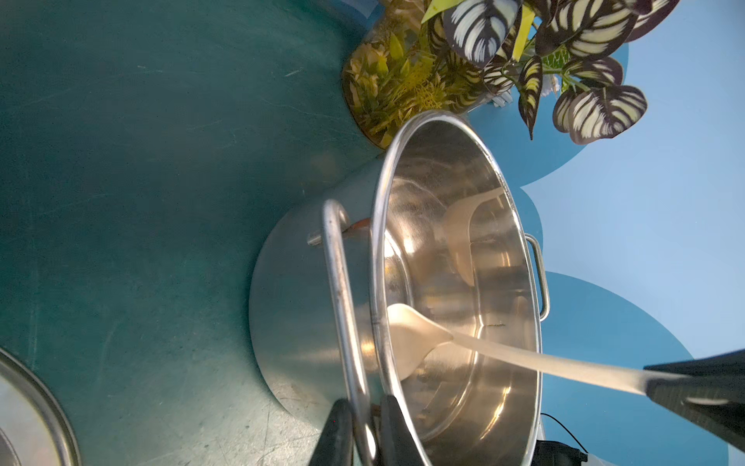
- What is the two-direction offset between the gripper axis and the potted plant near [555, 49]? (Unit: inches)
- The sideways and vertical offset from the gripper's axis to the potted plant near [555, 49] is 6.1in right and 5.0in up.
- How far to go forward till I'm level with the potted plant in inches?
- The forward distance from the fingertips along the gripper's axis to the potted plant is 7.9in.
